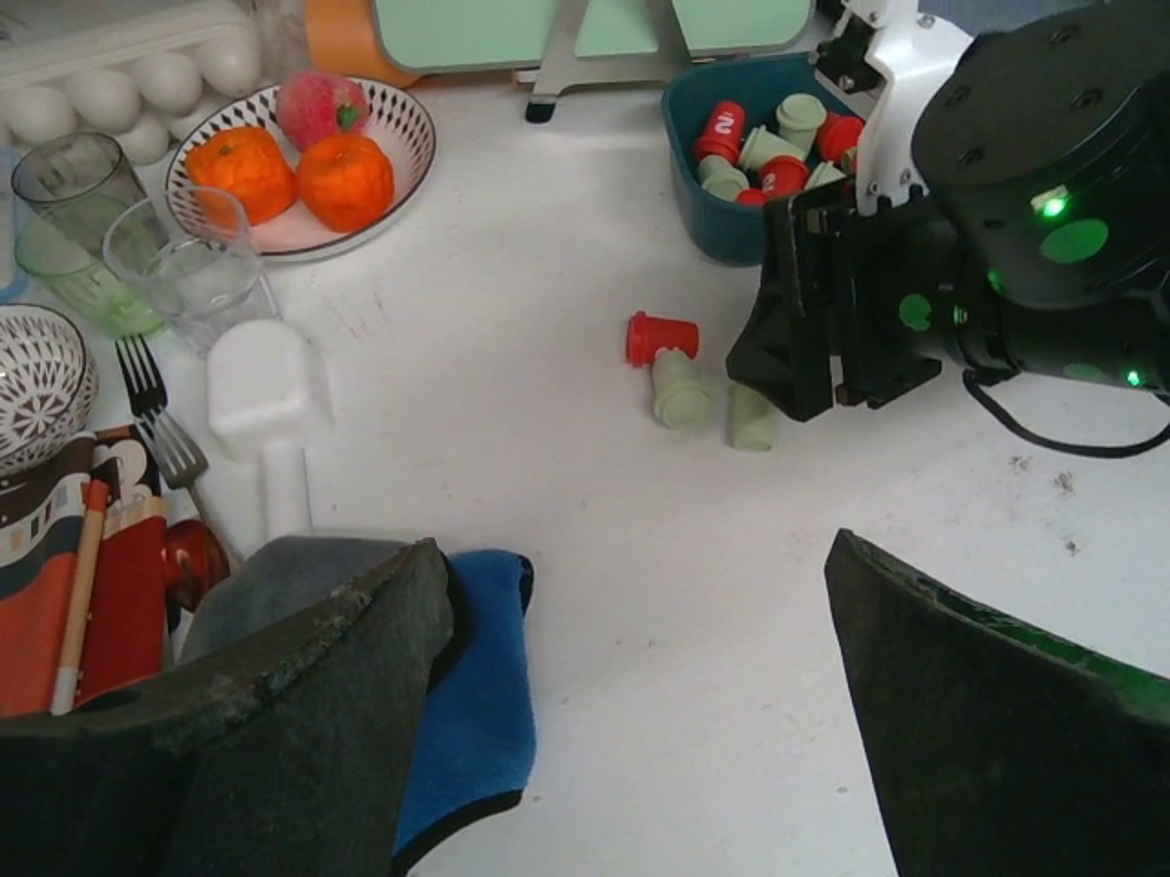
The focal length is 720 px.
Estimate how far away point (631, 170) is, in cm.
57.2
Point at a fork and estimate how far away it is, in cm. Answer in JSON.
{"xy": [180, 457], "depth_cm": 45.2}
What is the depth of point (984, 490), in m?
0.419
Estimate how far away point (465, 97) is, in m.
0.628
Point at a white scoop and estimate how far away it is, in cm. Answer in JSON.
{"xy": [269, 406], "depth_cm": 42.6}
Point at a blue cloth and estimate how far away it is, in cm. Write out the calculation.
Position in the image: (478, 735)
Edges: (458, 829), (514, 555)
Size in the image = √((514 − 458)² + (829 − 555)²) = 280 px
True size ≈ 13.5 cm
Depth = focal length × true size ÷ size in the image = 720 × 13.5 ÷ 280 = 34.7 cm
